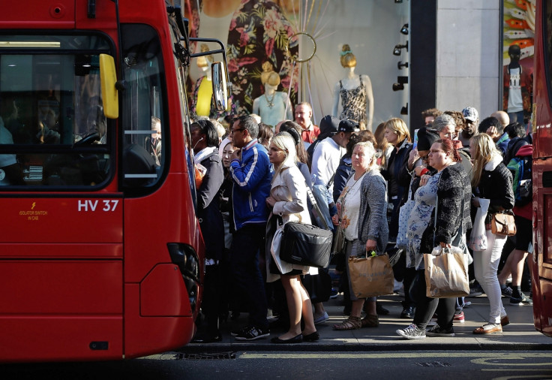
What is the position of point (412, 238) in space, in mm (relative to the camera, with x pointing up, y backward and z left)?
(-453, -8227, -1281)

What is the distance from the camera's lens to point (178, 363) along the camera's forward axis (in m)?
7.37

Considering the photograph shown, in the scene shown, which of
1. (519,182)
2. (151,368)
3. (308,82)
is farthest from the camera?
(308,82)

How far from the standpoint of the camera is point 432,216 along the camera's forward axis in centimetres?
808

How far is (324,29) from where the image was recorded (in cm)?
1611

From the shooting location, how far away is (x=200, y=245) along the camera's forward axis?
6582mm

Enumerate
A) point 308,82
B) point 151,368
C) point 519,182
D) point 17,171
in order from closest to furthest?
point 17,171, point 151,368, point 519,182, point 308,82

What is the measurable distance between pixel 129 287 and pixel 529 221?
586 cm

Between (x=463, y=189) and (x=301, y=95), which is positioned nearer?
(x=463, y=189)

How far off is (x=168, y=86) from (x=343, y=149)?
4963 mm

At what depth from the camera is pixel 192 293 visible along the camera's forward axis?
598 cm

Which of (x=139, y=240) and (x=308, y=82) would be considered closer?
(x=139, y=240)

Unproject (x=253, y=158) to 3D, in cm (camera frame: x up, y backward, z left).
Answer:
(29, -805, 20)

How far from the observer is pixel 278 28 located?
16078 mm

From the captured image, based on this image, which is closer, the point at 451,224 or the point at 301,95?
the point at 451,224

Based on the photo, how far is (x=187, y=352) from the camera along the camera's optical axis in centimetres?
779

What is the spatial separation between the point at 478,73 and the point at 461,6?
3.99 ft

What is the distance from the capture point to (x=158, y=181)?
229 inches

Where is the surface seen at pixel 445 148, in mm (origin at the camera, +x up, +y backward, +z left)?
(377, -7953, -1531)

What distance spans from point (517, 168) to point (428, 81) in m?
5.31

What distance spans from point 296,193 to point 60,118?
2616 millimetres

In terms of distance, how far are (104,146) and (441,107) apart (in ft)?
33.4

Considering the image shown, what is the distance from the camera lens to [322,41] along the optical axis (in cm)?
1609
